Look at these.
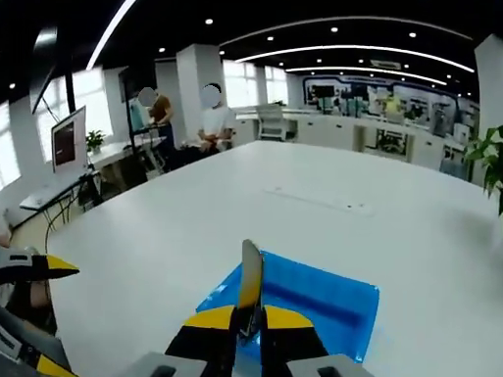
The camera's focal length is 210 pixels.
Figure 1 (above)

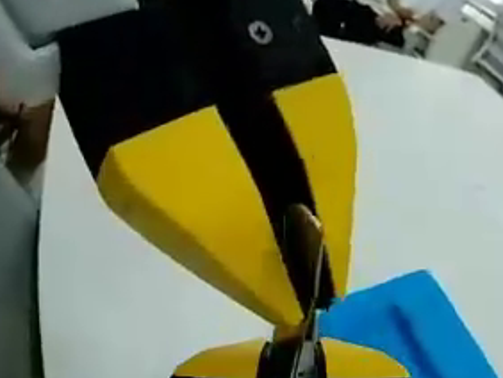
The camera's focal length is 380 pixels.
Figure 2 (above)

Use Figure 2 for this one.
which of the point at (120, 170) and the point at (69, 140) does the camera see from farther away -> The point at (69, 140) is the more distant one.
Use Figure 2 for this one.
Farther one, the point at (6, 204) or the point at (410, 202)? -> That would be the point at (410, 202).
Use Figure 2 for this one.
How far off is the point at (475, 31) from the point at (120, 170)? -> Just about 3.32 metres.
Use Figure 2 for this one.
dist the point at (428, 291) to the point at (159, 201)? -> Approximately 0.30 metres.
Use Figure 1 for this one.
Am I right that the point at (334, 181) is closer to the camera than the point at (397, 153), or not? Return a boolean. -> True
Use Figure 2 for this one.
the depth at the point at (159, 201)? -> 0.07 metres.
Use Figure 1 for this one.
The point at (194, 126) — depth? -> Its depth is about 3.78 metres.
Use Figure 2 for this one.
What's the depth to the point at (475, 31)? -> Roughly 2.51 metres.
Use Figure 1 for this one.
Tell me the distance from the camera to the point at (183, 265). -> Somewhere near 0.32 metres.
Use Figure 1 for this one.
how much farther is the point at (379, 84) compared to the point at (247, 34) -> It's 1.01 metres farther away.
